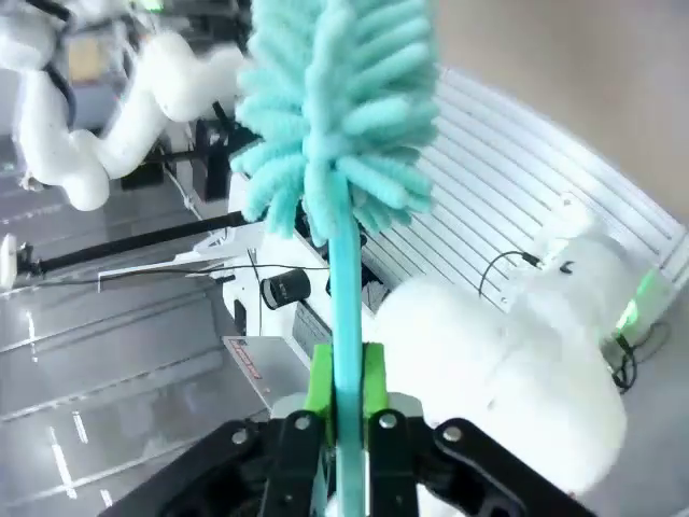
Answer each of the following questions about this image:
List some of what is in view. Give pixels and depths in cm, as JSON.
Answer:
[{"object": "duster", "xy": [334, 107], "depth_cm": 10.4}]

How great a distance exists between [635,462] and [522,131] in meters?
0.616

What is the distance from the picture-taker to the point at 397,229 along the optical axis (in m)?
0.816

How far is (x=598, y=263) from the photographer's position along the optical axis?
42.5 centimetres

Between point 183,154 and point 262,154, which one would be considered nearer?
point 262,154

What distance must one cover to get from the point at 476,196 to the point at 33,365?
369.5 cm

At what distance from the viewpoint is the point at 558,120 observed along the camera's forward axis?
38.3 centimetres

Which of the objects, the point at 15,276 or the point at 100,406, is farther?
the point at 100,406

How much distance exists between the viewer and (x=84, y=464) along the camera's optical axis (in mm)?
2336

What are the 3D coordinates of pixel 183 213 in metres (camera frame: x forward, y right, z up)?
(4.373, -1.928, 0.614)

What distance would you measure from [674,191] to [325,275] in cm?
71.3

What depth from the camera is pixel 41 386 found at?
2518 millimetres

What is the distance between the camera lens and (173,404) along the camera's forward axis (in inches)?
119.84

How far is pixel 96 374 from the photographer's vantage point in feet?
9.406

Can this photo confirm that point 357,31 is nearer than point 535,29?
Yes

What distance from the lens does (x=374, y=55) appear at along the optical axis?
10.4 centimetres

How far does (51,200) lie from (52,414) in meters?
2.511

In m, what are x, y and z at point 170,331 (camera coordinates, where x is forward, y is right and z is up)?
(3.498, -1.691, -0.645)
